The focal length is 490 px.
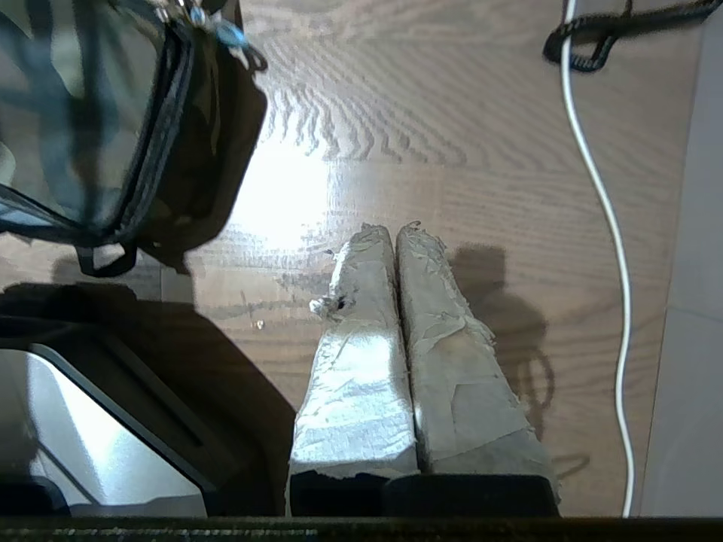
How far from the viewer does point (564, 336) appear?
0.572 metres

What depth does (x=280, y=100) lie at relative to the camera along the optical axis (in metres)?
0.543

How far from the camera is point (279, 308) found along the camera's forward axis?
0.570 meters

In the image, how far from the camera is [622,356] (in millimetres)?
574

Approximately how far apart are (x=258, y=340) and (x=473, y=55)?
0.404 m

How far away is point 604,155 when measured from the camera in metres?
0.547

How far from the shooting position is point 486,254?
0.560 meters

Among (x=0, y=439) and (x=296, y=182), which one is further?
(x=296, y=182)

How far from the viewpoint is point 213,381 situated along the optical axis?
1.912ft

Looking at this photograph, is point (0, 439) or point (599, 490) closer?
point (0, 439)

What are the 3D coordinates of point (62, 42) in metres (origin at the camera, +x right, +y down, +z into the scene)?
(-0.228, -0.175, 0.365)

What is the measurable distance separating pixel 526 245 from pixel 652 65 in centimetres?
23.8

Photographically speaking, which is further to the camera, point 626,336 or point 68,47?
point 626,336

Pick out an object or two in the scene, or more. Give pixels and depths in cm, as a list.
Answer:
- bag (17, 113): 37.7 cm

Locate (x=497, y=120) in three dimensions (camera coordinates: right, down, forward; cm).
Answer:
(15.1, -16.7, 54.4)

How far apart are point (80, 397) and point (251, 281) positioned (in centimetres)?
26.1

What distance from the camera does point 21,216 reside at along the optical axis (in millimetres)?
401
